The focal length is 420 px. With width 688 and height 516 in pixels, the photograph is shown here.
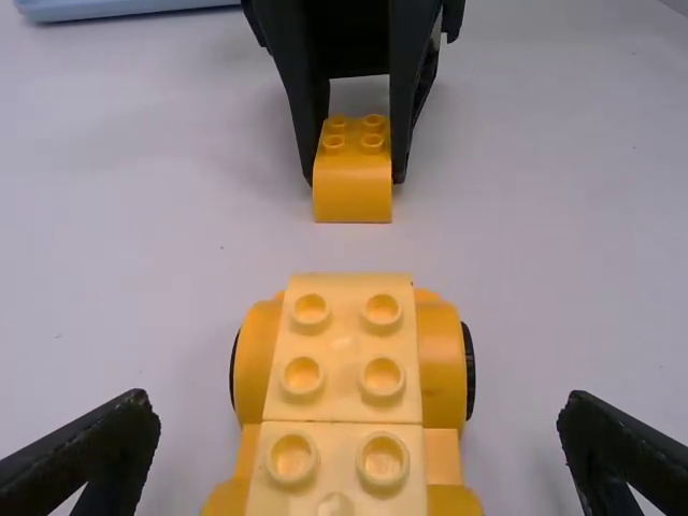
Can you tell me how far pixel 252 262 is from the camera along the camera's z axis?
6.46 inches

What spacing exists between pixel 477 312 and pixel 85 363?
0.435ft

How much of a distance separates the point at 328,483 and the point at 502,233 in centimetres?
12.4

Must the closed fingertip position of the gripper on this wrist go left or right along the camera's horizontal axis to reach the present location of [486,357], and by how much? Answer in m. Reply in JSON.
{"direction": "right", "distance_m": 0.042}

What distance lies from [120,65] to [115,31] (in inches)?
2.86

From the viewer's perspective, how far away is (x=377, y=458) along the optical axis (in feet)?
0.254

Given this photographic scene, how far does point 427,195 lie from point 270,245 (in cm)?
7.2

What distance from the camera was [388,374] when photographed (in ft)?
0.289

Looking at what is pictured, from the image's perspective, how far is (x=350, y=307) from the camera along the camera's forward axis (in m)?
0.100

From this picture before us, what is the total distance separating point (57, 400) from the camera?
0.130m

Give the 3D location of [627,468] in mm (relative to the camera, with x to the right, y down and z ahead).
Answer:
(48, 36, 72)

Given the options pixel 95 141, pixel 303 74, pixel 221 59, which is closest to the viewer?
pixel 303 74

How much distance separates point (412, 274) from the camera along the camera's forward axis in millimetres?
156

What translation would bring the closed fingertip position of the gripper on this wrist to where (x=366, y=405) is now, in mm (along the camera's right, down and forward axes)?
(2, -6, -11)

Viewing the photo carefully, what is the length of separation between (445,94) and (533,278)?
141 mm

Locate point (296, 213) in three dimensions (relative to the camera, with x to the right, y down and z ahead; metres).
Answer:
(-0.025, -0.021, 0.182)

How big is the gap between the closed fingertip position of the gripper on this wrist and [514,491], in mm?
49

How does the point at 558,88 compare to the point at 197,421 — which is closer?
the point at 197,421

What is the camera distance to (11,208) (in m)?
0.194

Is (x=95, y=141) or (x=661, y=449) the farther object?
(x=95, y=141)

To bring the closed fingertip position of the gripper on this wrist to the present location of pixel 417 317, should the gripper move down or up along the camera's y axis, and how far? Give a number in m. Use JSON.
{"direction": "up", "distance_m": 0.021}

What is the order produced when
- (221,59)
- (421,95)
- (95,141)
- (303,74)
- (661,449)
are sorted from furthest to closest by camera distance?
(221,59) → (95,141) → (421,95) → (303,74) → (661,449)

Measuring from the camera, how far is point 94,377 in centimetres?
13.4

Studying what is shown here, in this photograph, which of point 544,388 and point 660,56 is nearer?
point 544,388

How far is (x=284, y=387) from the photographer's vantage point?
85 millimetres

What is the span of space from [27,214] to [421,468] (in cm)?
20.7

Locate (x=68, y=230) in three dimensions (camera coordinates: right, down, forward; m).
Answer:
(-0.125, -0.014, 0.182)
